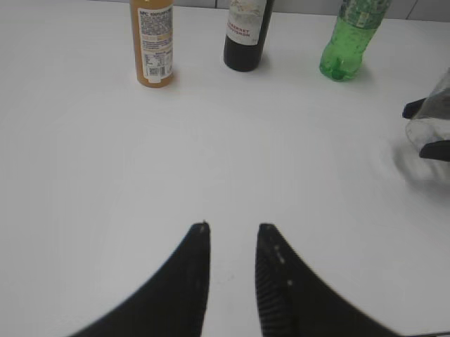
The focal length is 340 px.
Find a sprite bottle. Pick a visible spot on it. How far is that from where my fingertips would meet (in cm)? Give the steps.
Where the fingertips would meet: at (231, 247), depth: about 12.0 cm
Sprite bottle: at (348, 38), depth: about 49.7 cm
Ahead = object depth - fingertip depth = 49.7 - 12.0 = 37.7 cm
Right of the fingertips: about 17.4 cm
Down from the fingertips: about -20.0 cm
Total distance = sqrt(ahead^2 + right^2 + down^2) = sqrt(37.7^2 + 17.4^2 + (-20.0)^2) = 46.1 cm
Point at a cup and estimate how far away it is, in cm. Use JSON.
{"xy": [430, 119], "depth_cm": 35.9}
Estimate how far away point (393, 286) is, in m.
0.34
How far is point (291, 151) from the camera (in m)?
0.43
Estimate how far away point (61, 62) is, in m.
0.49
